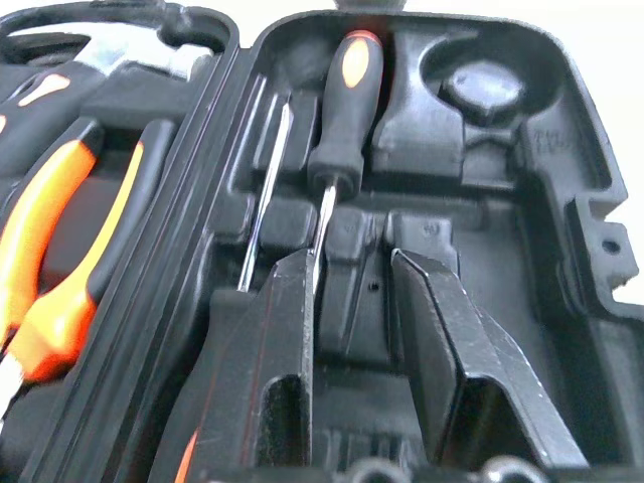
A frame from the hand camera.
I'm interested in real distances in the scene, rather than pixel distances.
- measured distance the point at (126, 200) to the point at (428, 185): 10.1 centimetres
- the point at (126, 200) behind the point at (51, 317) (depth): 2.0 centimetres
- the point at (294, 403) / the point at (31, 122) distance: 15.4 centimetres
- the point at (104, 133) depth from viewpoint: 15.1 centimetres
- the point at (294, 403) or the point at (428, 185) in front: the point at (294, 403)
- the point at (31, 122) depth (from camera): 14.8 centimetres
- direct distance the point at (51, 317)–the point at (104, 133): 7.9 centimetres
- camera depth of the point at (33, 297): 11.7 centimetres
